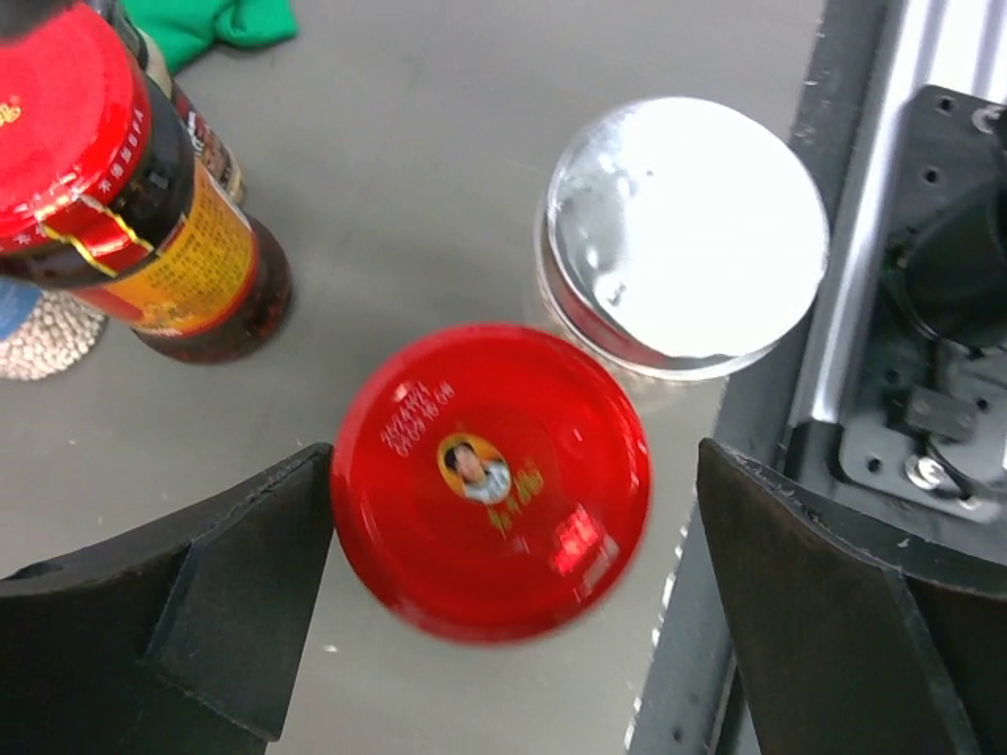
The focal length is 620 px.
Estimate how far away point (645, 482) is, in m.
0.124
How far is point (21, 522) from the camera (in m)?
0.244
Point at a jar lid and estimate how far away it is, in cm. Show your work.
Location: (491, 463)
Edges: (332, 483), (649, 483)
Apparent size = 649 − 332 = 317 px
Actual size ≈ 6.3 cm
Distance from the camera = focal length × actual size / apparent size = 620 × 6.3 / 317 = 12.3 cm
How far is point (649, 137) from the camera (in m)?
0.124
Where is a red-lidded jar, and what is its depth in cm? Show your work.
Location: (117, 219)
Edges: (22, 279), (192, 149)
Apparent size = √((192 − 22)² + (279 − 149)²) = 214 px
Actual size ≈ 5.3 cm
Distance from the camera = focal length × actual size / apparent size = 620 × 5.3 / 214 = 15.4 cm
